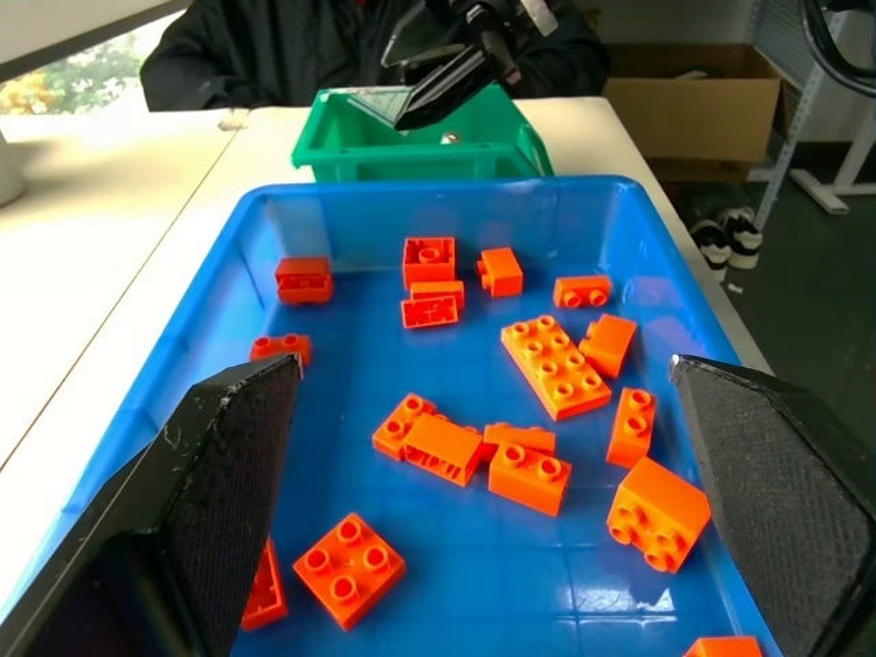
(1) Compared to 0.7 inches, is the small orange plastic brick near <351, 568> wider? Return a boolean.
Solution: true
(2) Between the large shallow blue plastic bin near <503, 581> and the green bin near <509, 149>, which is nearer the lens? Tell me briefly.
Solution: The large shallow blue plastic bin is the nearer one.
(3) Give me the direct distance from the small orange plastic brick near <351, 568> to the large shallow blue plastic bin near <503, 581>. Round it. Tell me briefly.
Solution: They're about 2 inches apart.
